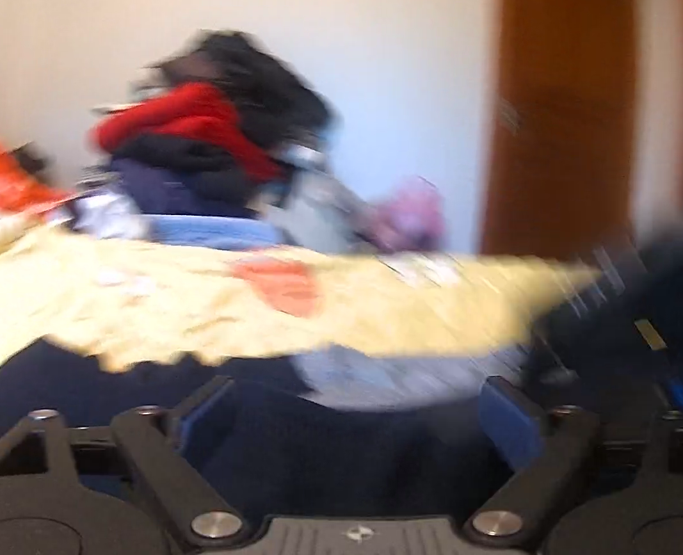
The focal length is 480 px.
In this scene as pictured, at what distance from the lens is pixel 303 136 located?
6.146 ft

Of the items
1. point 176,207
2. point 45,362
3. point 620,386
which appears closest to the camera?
point 620,386

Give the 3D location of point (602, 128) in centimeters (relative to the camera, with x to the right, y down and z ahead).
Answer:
(136.2, -77.9, 215.9)

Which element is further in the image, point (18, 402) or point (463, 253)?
point (463, 253)

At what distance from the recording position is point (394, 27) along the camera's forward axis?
2074 mm

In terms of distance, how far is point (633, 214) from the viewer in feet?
7.418

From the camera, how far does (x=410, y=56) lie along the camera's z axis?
2111mm

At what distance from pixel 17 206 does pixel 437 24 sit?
2053 millimetres

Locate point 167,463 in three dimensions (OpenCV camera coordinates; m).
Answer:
(-0.031, 0.033, 0.077)

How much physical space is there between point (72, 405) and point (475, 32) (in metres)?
2.388

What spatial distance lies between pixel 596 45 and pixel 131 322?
8.506ft

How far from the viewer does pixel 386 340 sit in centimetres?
37.8

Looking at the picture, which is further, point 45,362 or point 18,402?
point 45,362

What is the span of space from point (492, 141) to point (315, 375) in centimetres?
214.1

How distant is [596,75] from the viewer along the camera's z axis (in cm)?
209.1

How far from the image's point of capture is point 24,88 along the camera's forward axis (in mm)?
2094

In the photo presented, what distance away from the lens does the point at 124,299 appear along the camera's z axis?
390 mm

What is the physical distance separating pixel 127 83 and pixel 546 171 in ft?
7.106

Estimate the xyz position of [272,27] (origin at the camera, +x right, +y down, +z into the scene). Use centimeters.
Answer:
(-34.0, -119.4, 206.8)

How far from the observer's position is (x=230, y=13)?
2.044 meters

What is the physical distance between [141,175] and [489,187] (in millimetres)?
1580

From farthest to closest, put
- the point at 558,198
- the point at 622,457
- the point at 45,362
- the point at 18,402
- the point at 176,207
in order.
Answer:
1. the point at 558,198
2. the point at 176,207
3. the point at 45,362
4. the point at 18,402
5. the point at 622,457

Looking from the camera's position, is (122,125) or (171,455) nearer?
(171,455)
